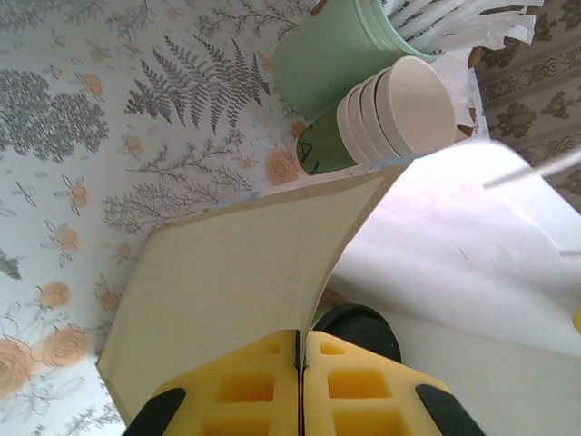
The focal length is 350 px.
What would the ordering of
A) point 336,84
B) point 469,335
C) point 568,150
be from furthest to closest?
point 568,150
point 336,84
point 469,335

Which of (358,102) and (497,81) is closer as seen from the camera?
(358,102)

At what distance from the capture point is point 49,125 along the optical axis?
0.277 m

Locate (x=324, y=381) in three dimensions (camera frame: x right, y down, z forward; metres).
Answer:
(0.006, 0.031, 0.066)

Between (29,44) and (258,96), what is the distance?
0.666 feet

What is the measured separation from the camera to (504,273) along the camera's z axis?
192 millimetres

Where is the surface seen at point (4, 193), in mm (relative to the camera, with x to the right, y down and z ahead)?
(-211, -18, 256)

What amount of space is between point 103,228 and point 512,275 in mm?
293

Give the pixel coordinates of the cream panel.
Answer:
[246, 272]

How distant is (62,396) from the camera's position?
261 millimetres

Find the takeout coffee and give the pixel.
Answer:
(359, 331)

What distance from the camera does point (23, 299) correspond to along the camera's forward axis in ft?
0.835

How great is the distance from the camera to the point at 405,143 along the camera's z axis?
10.76 inches

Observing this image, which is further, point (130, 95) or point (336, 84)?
point (336, 84)

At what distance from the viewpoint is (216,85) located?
0.362 meters

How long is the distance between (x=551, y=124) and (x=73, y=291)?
774mm

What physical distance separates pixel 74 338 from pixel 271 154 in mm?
248

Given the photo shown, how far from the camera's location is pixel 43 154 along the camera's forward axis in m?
0.272

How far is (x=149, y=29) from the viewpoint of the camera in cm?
33.0
